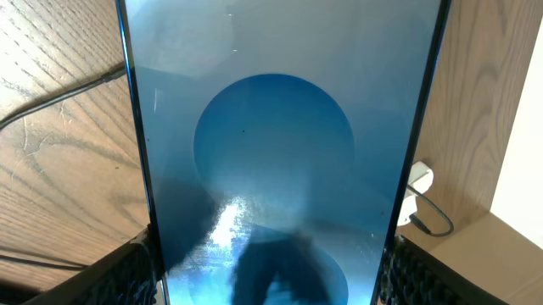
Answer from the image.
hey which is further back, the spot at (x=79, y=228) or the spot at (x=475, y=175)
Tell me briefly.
The spot at (x=475, y=175), I'd say.
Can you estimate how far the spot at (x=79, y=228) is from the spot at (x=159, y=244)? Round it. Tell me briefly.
Somewhere around 27 cm.
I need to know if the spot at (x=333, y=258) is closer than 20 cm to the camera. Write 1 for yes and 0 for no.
1
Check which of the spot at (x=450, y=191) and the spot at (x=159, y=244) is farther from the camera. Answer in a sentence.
The spot at (x=450, y=191) is deeper.
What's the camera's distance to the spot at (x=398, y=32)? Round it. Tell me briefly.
Around 7 cm.
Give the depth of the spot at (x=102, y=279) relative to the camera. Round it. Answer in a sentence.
The depth is 7 cm.
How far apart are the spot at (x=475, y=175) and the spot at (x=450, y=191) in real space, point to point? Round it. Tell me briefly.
Estimated: 6 cm.
